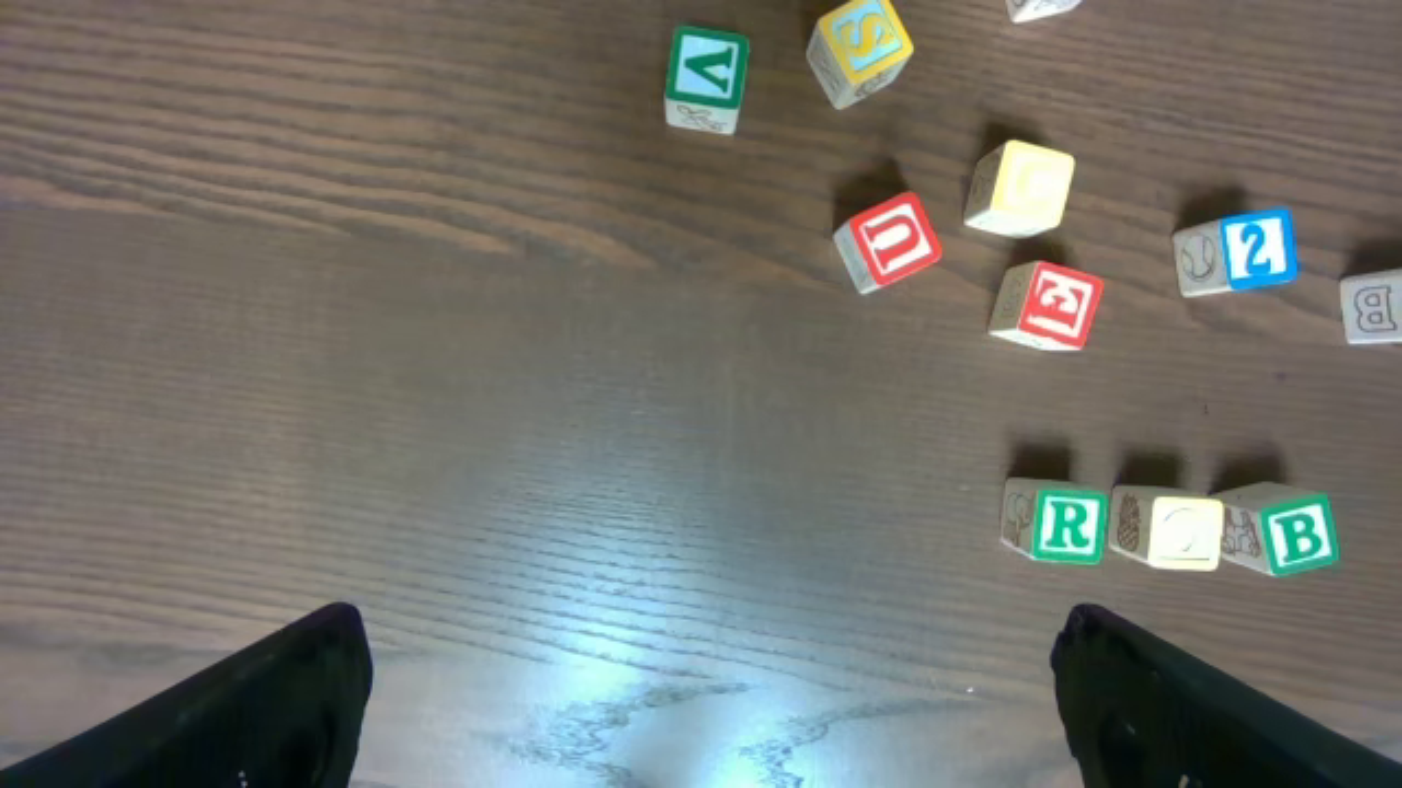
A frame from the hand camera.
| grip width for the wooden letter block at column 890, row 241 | 0.04 m |
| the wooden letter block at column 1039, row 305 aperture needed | 0.04 m |
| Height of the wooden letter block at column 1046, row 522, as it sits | 0.03 m |
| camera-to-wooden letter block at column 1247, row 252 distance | 0.29 m |
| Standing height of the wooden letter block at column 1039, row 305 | 0.03 m |
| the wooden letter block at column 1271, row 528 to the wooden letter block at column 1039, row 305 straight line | 0.14 m |
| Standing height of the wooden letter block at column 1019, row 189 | 0.03 m |
